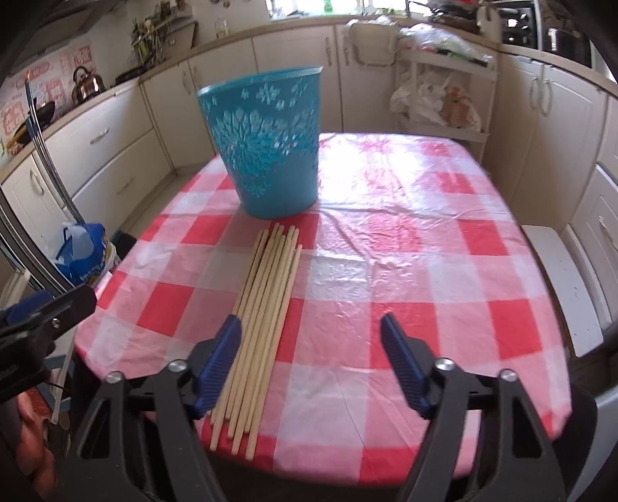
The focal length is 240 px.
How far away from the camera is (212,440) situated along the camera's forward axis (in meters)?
0.123

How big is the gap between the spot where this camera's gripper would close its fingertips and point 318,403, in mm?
65

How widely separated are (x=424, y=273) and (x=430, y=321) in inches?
2.00

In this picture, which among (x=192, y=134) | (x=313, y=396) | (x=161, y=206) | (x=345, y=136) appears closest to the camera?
(x=313, y=396)

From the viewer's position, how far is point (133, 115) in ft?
2.869

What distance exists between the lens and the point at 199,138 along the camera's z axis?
1.131 metres

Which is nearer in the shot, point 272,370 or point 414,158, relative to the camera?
point 272,370

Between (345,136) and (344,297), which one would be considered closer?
(344,297)

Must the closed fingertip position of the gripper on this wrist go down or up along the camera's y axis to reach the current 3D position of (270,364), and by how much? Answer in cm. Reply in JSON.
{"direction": "down", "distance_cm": 4.4}

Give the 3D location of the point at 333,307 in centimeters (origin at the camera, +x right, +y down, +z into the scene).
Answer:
(1.9, 4.1, 19.7)

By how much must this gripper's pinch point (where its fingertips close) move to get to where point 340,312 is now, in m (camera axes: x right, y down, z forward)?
(0.024, 0.008, 0.063)

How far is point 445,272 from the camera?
0.201 metres

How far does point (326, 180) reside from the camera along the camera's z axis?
339 millimetres

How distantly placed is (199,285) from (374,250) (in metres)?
0.187

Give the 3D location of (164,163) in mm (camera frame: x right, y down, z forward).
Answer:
(-933, -607, 1216)

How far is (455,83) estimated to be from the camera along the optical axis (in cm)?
63.3

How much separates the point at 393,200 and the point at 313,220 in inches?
4.25

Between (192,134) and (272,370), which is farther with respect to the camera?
(192,134)

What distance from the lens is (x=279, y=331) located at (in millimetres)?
186

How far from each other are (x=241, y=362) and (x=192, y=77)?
1.338m

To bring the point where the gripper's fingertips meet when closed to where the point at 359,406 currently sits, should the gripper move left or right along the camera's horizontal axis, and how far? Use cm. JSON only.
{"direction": "right", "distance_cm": 3.1}

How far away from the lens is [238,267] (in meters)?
0.243

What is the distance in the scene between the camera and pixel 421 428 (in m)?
0.115

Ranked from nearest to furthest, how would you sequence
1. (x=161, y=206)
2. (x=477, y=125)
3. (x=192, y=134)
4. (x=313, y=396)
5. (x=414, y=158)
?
(x=313, y=396) < (x=414, y=158) < (x=477, y=125) < (x=192, y=134) < (x=161, y=206)

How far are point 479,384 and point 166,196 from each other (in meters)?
1.647

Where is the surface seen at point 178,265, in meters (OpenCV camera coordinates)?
(-0.161, 0.008, 0.257)

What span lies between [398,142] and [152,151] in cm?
138.8
